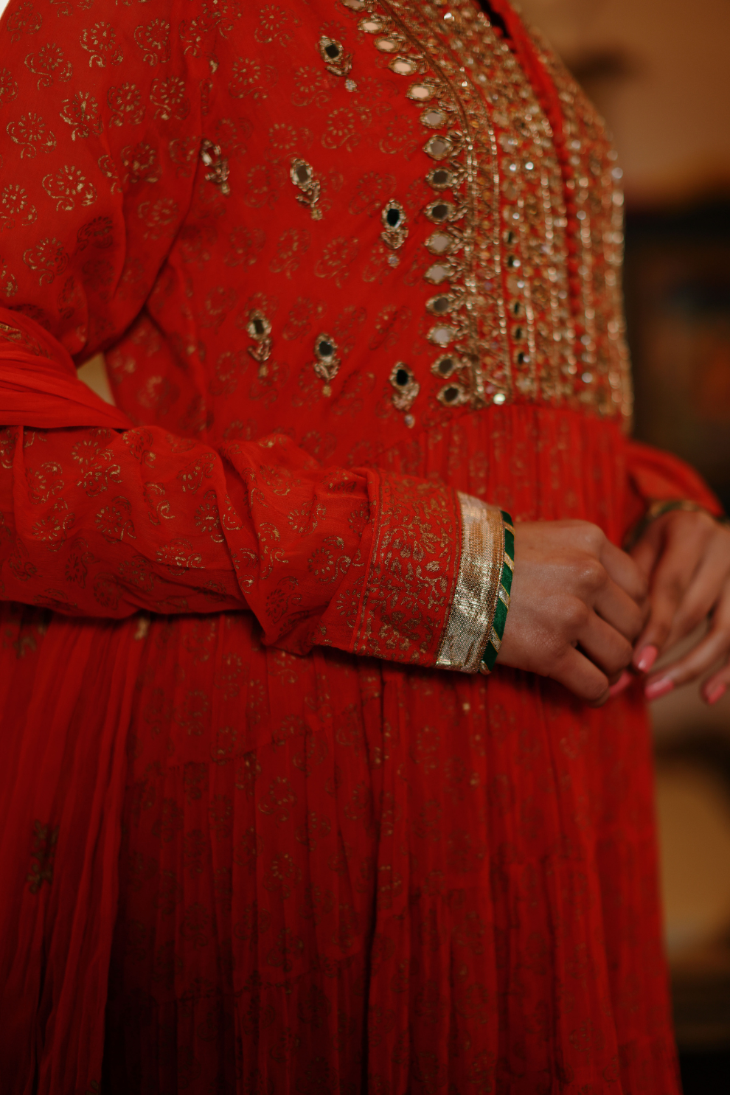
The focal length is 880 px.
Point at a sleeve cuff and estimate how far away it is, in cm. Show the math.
Pixel: (475, 587)
Endpoints: (464, 670), (486, 503)
Apparent span = sqrt((486 - 464)^2 + (670 - 503)^2) = 168 px
Actual span ≈ 7.5 cm
Depth = focal length * actual span / apparent span = 880 * 7.5 / 168 = 39.3 cm
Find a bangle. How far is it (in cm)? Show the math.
Pixel: (501, 599)
Endpoints: (488, 674), (508, 514)
Apparent span = sqrt((508 - 488)^2 + (674 - 514)^2) = 161 px
Actual span ≈ 7.2 cm
Depth = focal length * actual span / apparent span = 880 * 7.2 / 161 = 39.4 cm
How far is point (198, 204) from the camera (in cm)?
45.4
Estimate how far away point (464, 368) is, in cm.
46.1
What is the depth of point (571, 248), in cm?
51.7
